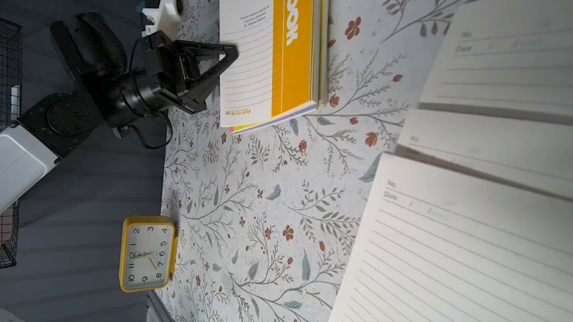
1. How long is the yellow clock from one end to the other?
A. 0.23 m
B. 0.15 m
B
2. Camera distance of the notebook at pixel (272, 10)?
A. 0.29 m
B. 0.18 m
A
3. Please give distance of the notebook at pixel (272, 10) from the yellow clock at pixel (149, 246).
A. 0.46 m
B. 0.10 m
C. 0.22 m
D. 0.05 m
A
